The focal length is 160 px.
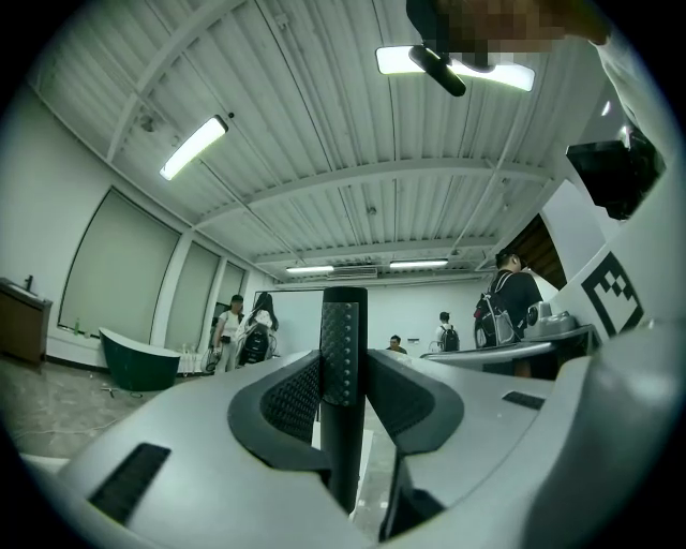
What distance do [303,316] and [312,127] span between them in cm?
244.8

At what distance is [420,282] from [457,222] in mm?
2351

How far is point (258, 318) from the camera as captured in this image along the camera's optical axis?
1.627m

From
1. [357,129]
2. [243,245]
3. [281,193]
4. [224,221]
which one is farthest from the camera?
[243,245]

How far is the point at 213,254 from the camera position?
327.4cm

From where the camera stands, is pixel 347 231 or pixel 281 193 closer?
pixel 281 193

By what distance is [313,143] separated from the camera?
5.248 feet

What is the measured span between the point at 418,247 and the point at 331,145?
2.676 metres

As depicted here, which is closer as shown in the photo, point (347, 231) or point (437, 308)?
point (347, 231)

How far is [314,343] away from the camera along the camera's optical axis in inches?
84.25

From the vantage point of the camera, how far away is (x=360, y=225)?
3.072 metres

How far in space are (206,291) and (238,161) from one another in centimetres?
298.8

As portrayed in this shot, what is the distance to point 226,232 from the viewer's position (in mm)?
3065

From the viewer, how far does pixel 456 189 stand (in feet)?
6.745

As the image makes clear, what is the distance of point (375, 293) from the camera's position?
497.6 centimetres

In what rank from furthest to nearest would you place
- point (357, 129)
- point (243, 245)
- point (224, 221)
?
point (243, 245) > point (224, 221) > point (357, 129)

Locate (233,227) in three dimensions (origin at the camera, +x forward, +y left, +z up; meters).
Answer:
(2.956, 2.349, 0.953)

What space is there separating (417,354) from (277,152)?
5.502 m

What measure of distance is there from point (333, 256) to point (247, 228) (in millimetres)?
2024

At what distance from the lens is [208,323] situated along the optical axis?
302.6 cm

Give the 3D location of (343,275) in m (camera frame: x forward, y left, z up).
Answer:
(4.752, 0.032, -0.061)

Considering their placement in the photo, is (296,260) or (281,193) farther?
(296,260)

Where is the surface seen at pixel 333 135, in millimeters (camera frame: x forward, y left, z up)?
(1536, 124, 1589)
